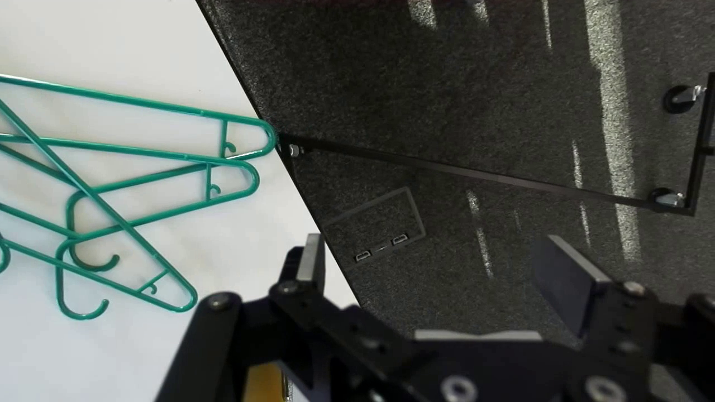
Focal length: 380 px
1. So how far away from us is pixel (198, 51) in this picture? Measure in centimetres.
Its depth is about 43.8 centimetres.
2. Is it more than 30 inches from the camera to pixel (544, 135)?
yes
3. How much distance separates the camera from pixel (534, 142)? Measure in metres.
That's 1.376 metres.
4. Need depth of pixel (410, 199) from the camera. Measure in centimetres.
Depth: 137.2 centimetres.
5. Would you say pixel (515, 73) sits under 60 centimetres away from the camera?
no
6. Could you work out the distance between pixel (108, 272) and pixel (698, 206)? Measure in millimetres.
Looks like 2079 millimetres.
